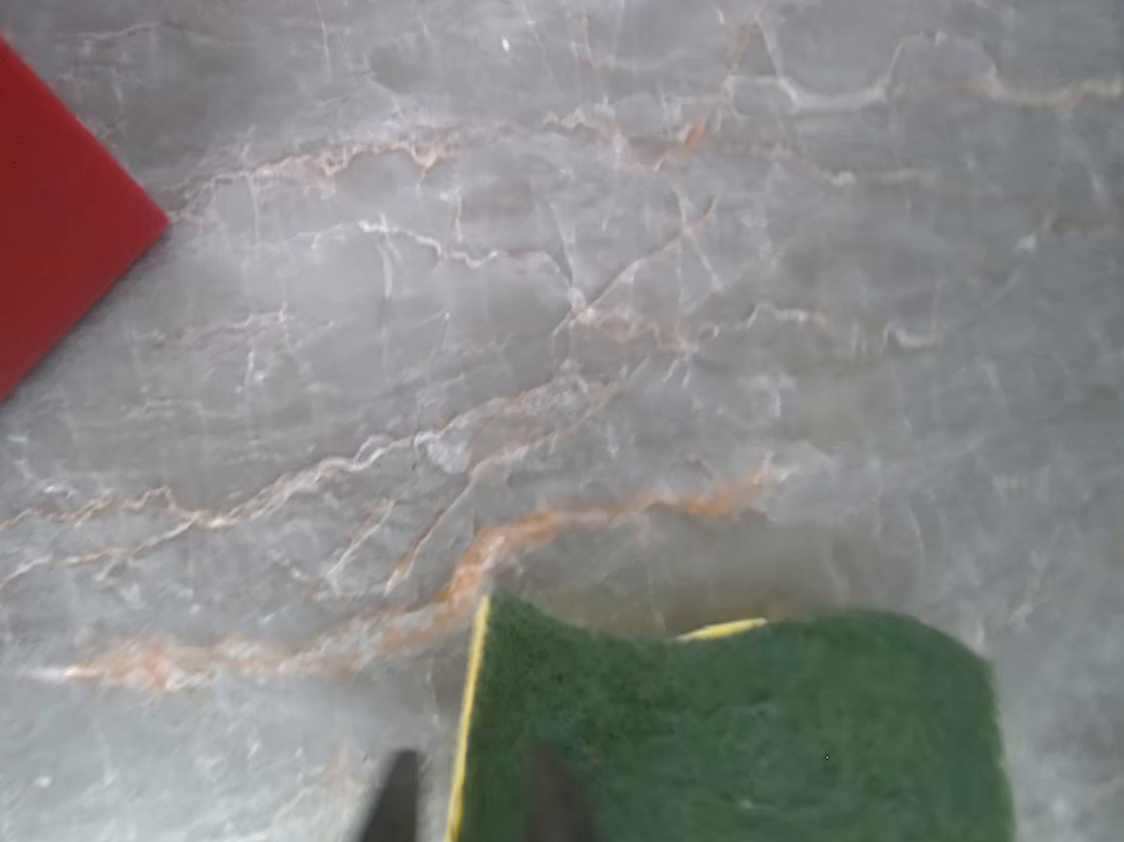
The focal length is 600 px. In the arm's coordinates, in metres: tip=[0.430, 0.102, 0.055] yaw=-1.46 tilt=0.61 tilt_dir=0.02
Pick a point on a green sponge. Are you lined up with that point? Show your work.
Green sponge: pixel (785, 756)
Where the gripper would land if it went straight down: (467, 698)
Offset right in the image ≈ 0.077 m
Offset up in the image ≈ -0.015 m
Image right, in the arm's axes = (cos(yaw), sin(yaw)) = (cos(-1.46), sin(-1.46)) = (0.111, -0.994)
Image up, in the arm's axes = (-sin(yaw), cos(yaw)) = (0.994, 0.111)
Move = offset right × image right + offset up × image up = 0.077 × (0.111, -0.994) + (-0.015) × (0.994, 0.111) = (-0.006, -0.078) m
Target = tip + move = (0.430, 0.102) + (-0.006, -0.078) = (0.424, 0.024) m
Distance to move = √((-0.006)² + (-0.078)²) = 0.078 m
Lined up (within 0.02 m)? 0.078 ≥ 0.02, so no
